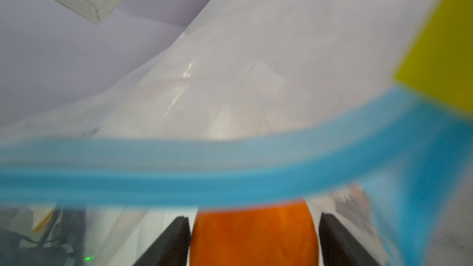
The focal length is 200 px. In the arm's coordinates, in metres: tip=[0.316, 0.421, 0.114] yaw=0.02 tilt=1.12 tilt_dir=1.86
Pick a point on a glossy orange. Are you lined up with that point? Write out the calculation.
Glossy orange: at (254, 249)
Going straight down, the gripper lands at: (250, 224)
Gap right in the image ≈ 0.010 m
Gap up in the image ≈ -0.009 m
Image right, in the arm's axes = (cos(yaw), sin(yaw)) = (cos(0.02), sin(0.02)) = (1.000, 0.020)
Image up, in the arm's axes = (-sin(yaw), cos(yaw)) = (-0.020, 1.000)
Move = gap right × image right + gap up × image up = 0.010 × (1.000, 0.020) + (-0.009) × (-0.020, 1.000) = (0.010, -0.009) m
New position = tip + move = (0.316, 0.421) + (0.010, -0.009) = (0.326, 0.412) m
Length of the move = √(0.010² + (-0.009)²) = 0.013 m
Lined up (within 0.02 m)? 0.013 < 0.02, so yes
